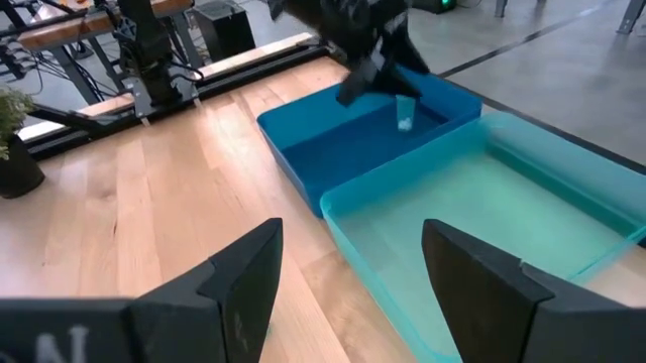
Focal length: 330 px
(1) What is the depth value of the teal bin at (485, 218)? (in mm)
Solution: About 357 millimeters
(2) Give the lateral move that would center the gripper on the teal bin at (485, 218). (in mm)
Solution: 169 millimeters right
